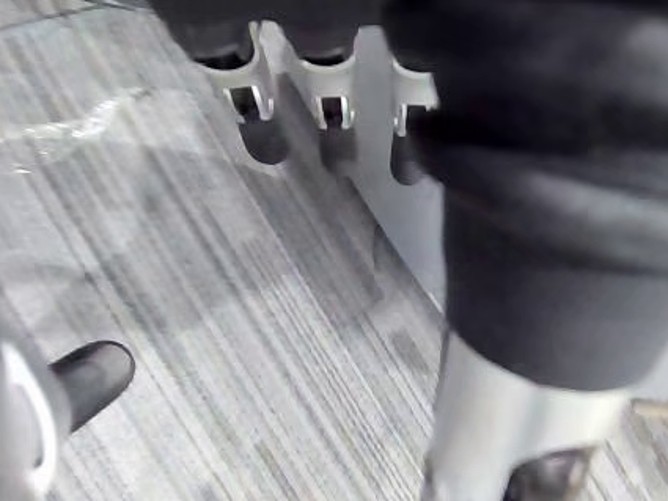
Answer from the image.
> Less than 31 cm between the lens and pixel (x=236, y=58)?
yep
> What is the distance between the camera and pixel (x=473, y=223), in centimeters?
Somewhere near 6 cm.
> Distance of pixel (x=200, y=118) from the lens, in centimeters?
Approximately 63 cm.
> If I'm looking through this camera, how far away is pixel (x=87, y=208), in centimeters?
57 cm from the camera.
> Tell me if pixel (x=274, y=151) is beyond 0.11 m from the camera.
yep
